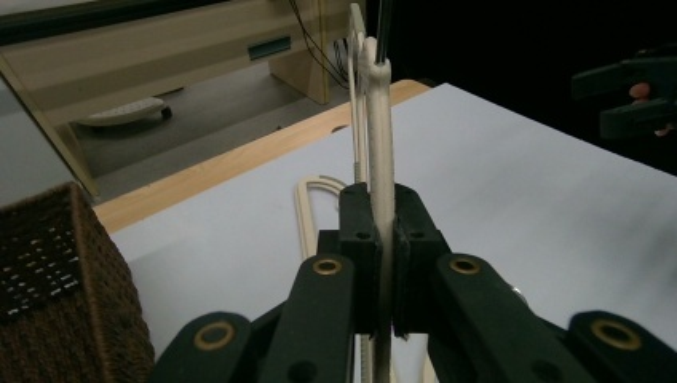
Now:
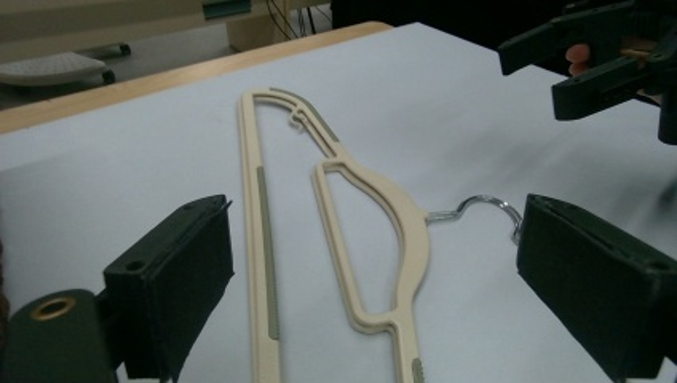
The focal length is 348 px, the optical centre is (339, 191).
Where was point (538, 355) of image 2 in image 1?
out of view
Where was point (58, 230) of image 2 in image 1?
[178, 312]
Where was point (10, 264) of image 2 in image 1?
[153, 340]
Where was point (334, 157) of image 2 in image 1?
hidden
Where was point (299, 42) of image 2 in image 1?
[340, 110]
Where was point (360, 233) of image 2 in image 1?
hidden
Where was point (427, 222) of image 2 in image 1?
hidden
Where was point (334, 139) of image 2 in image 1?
hidden
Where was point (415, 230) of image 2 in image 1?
hidden
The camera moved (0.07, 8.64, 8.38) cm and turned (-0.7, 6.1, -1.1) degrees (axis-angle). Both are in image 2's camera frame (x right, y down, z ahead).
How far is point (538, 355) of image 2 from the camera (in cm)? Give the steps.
Match in image 1: out of view, so can't triangulate
Depth by eye ~ 19.9 cm
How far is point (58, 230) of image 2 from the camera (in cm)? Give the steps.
Match in image 1: (178, 312)
Lens distortion: small
Corrected for the turn = (178, 312) rotated by (0.7, -6.1, 1.1) degrees = (129, 310)
Parallax in y = 310 - 230 = 80 px
Pixels from centre = 310 - 191 = 119 px
Depth = (focal length * move down - pixels from centre * move ahead) / parallax = (348 * 8.64 - 119 * 8.38) / 80 = (3006.72 - 997.22) / 80 = 2009.5 / 80 = 25.1 cm
